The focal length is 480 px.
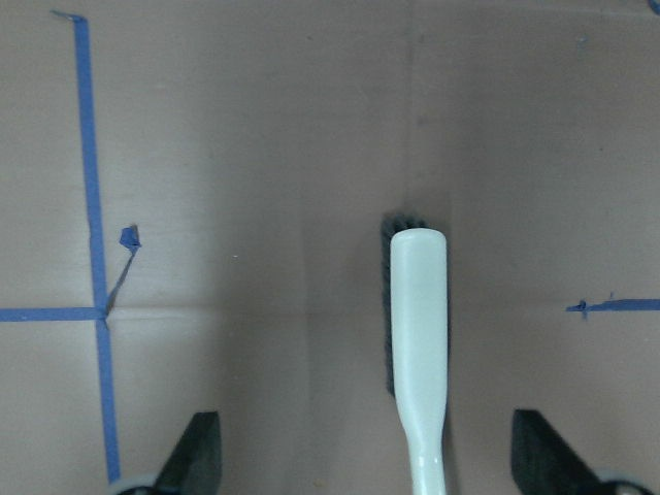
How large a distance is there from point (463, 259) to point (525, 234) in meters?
0.055

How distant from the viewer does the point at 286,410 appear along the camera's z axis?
390 millimetres

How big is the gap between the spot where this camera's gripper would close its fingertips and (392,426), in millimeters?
260

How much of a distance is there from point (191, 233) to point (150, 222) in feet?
0.103

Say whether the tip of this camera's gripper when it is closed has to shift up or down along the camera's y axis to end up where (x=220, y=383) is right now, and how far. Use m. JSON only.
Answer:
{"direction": "down", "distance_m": 0.049}

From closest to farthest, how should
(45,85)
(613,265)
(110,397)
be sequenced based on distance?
(45,85) < (110,397) < (613,265)

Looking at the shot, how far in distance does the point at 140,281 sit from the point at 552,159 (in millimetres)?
337

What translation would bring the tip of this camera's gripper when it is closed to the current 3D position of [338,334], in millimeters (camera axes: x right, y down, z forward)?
(-8, 11, 226)

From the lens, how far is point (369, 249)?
37.9cm

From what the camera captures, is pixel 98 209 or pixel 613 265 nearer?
pixel 98 209

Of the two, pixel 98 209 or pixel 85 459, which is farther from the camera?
pixel 85 459

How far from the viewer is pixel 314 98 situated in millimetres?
360

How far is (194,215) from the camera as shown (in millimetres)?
363

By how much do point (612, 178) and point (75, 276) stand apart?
1.413ft

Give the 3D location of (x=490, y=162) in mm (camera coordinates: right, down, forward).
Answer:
(125, -69, 379)

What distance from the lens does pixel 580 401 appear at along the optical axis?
415 millimetres

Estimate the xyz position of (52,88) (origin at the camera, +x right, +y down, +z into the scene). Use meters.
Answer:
(-0.201, -0.116, 0.342)

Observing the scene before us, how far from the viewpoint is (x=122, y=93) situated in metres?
0.347

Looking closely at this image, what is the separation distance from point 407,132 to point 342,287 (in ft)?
0.430

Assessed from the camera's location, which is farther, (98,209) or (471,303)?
(471,303)

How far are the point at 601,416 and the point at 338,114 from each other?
1.129ft

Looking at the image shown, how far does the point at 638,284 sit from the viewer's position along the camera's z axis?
0.405 meters

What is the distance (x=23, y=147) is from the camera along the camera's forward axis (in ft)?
1.133

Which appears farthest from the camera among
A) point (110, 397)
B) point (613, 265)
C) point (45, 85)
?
point (613, 265)

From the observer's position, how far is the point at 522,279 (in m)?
0.395

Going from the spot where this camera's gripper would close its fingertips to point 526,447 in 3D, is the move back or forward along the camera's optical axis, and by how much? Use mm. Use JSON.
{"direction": "back", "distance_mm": 24}

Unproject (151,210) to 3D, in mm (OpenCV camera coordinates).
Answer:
(-137, -29, 360)
